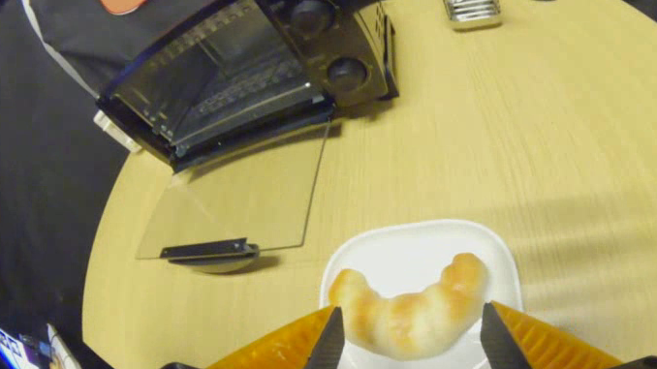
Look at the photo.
point (156,209) camera distance:
0.496 meters
closer one (the croissant at pixel (409,310), the square white plate at pixel (414,247)):
the croissant
point (293,281) camera range:
0.274 meters
